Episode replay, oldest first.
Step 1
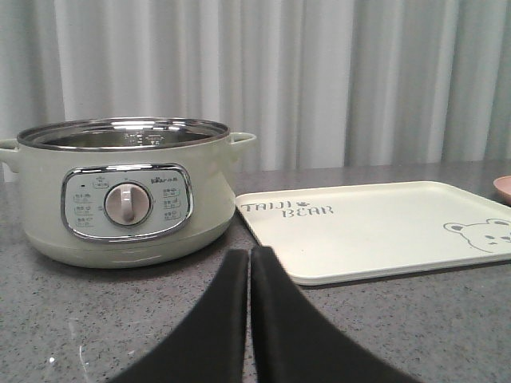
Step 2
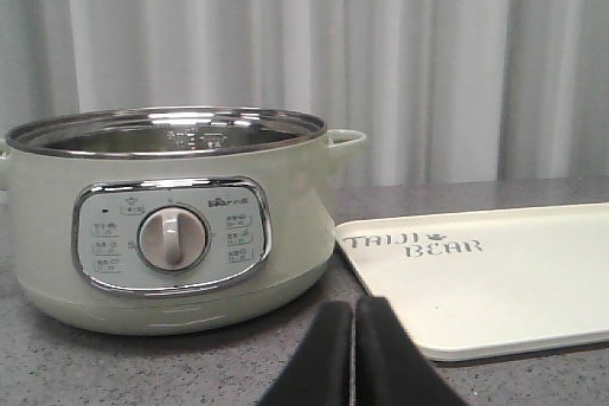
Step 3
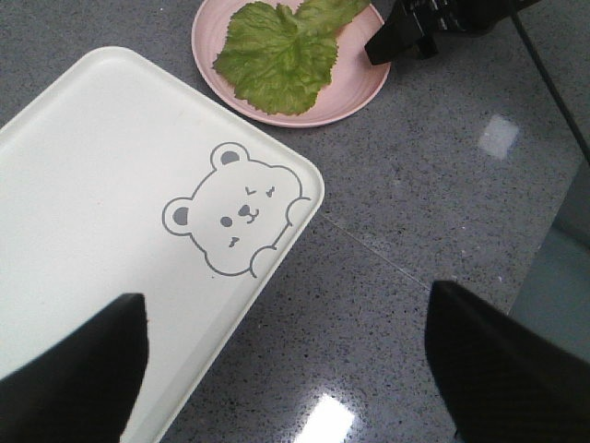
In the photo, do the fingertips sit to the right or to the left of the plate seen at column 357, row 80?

left

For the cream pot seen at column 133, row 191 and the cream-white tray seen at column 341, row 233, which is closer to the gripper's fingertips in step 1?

the cream pot

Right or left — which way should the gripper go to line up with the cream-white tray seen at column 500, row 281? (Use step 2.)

right

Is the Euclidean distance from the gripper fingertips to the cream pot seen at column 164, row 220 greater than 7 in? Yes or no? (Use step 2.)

yes

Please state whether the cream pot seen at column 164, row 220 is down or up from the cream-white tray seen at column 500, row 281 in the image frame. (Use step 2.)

up

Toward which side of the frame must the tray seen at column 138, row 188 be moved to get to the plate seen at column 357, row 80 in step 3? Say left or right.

right

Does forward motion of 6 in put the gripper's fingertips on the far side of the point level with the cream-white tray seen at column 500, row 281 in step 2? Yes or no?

no

